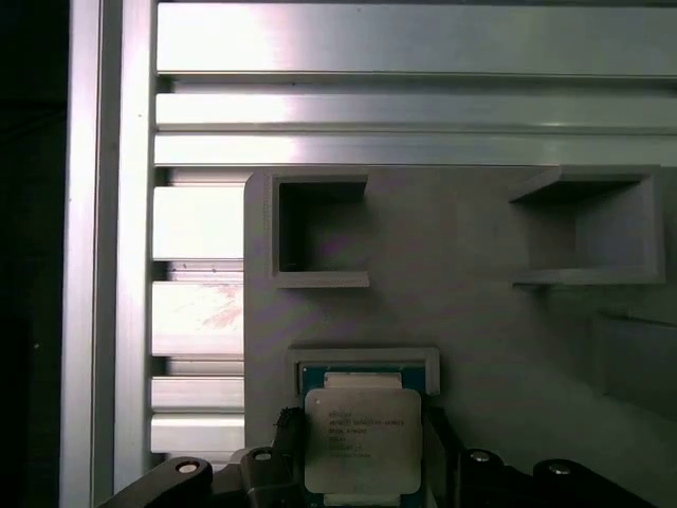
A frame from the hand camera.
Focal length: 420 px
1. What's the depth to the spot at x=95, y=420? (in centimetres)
I'd estimate 17.3 centimetres.
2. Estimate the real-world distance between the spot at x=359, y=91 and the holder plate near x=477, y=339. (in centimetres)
Close to 11.5 centimetres.
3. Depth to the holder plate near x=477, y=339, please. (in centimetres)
Roughly 16.8 centimetres.
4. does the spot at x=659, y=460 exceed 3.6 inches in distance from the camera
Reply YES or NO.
YES
